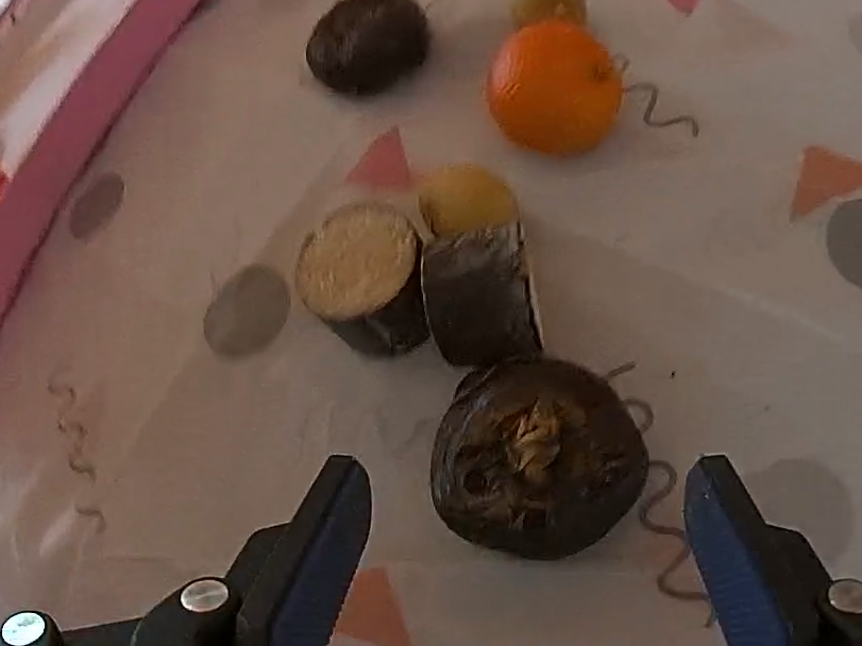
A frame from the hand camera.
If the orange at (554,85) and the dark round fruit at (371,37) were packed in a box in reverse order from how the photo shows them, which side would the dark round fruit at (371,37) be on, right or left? right
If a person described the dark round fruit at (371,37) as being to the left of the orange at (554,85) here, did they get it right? yes
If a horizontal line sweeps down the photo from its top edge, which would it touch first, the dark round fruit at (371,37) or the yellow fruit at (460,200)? the dark round fruit
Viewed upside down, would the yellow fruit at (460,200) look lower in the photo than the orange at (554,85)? no
